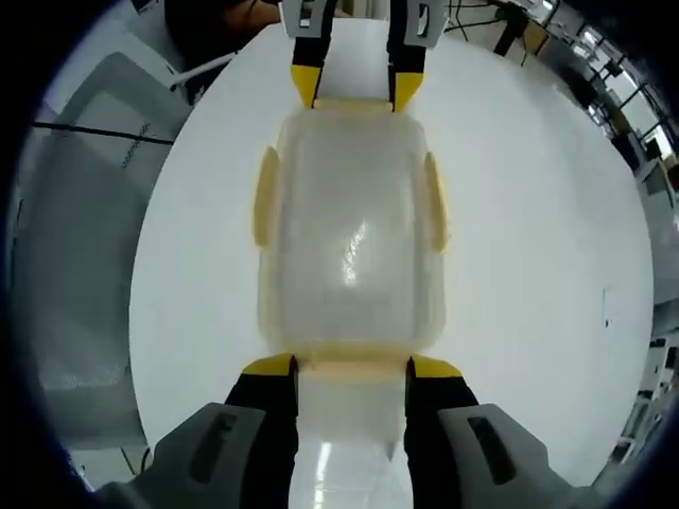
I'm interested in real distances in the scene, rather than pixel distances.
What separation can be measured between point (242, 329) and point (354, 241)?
0.100 metres

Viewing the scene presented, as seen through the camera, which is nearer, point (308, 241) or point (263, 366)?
point (263, 366)

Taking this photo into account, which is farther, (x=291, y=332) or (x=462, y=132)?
(x=462, y=132)

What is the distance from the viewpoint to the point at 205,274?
14.8 cm

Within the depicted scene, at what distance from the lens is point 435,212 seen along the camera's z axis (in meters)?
0.150

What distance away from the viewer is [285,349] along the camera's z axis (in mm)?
126

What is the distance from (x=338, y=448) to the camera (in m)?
0.126

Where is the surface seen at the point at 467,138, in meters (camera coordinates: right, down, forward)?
(0.116, -0.117, 0.172)

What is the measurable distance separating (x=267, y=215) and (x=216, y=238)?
0.160 feet

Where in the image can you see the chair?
(85, 212)

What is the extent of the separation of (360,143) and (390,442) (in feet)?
0.765

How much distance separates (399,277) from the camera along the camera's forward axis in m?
0.136

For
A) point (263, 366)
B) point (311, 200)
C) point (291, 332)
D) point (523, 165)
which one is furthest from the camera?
point (523, 165)

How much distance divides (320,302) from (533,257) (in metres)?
0.188

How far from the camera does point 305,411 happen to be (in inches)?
5.18

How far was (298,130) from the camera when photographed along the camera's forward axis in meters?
0.161

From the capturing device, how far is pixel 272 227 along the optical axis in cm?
14.5

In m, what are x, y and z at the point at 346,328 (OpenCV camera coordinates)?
(0.000, 0.040, 0.126)
